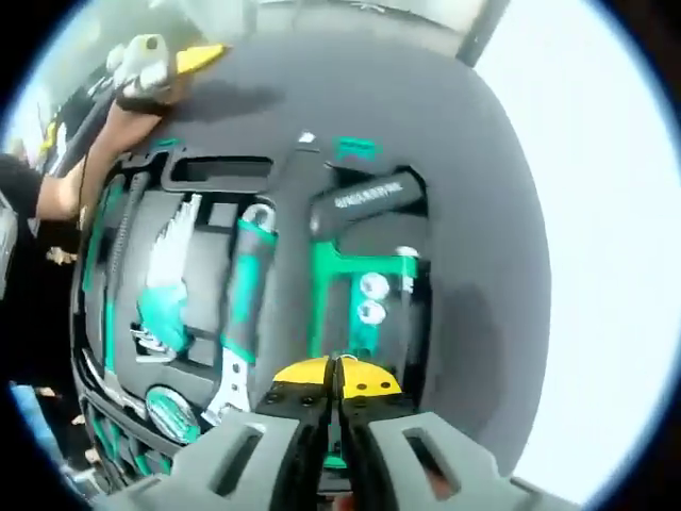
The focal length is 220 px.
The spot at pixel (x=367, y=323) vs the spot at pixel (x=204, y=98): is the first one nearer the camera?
yes
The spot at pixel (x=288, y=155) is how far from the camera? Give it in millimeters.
168 millimeters
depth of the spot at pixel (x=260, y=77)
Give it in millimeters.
244 millimeters
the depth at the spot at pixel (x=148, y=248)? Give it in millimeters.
138 millimeters
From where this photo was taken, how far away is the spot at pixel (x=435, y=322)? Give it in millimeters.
148 millimeters
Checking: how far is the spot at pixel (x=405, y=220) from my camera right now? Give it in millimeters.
167 millimeters
